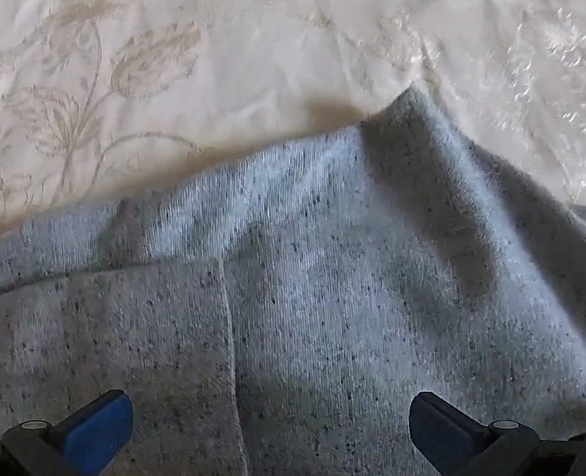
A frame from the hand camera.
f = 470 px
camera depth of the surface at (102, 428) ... 11 cm.
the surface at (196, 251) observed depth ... 18 cm.
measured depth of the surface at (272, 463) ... 15 cm.
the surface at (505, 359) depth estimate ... 17 cm.
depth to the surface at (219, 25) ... 24 cm.
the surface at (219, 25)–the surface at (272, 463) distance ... 22 cm.
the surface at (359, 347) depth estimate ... 17 cm.
